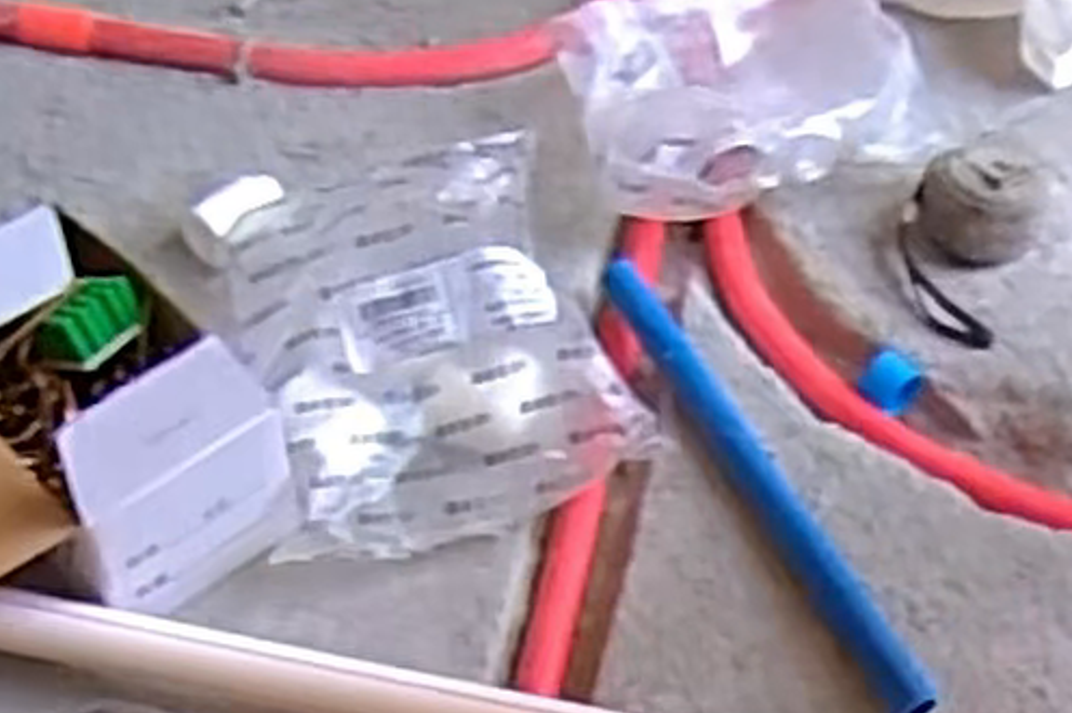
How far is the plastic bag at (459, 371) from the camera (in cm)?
75.4
